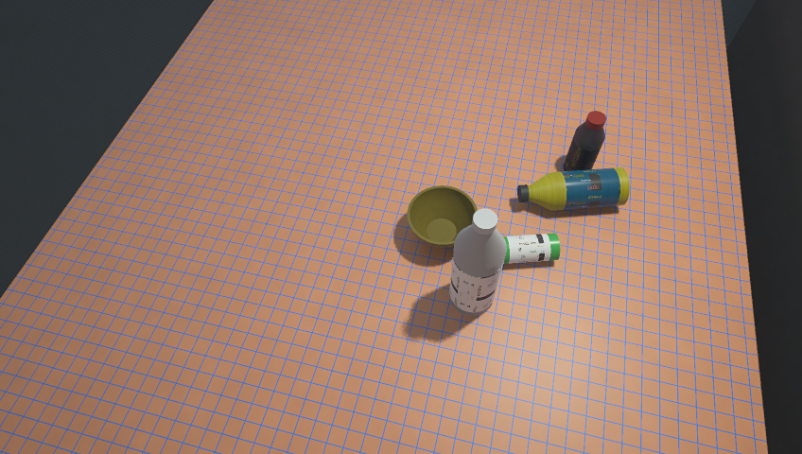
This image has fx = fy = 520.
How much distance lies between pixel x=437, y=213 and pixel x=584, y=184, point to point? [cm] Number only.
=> 24.6
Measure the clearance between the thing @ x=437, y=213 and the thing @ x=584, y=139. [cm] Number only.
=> 20.4
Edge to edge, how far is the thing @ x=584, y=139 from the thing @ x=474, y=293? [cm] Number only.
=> 26.8
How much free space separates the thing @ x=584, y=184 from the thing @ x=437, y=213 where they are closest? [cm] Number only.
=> 8.5
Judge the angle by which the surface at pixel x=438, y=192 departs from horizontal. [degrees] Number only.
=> 70
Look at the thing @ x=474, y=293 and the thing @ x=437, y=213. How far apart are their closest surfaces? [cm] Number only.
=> 3.3
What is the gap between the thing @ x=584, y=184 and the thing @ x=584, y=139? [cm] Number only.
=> 1.3
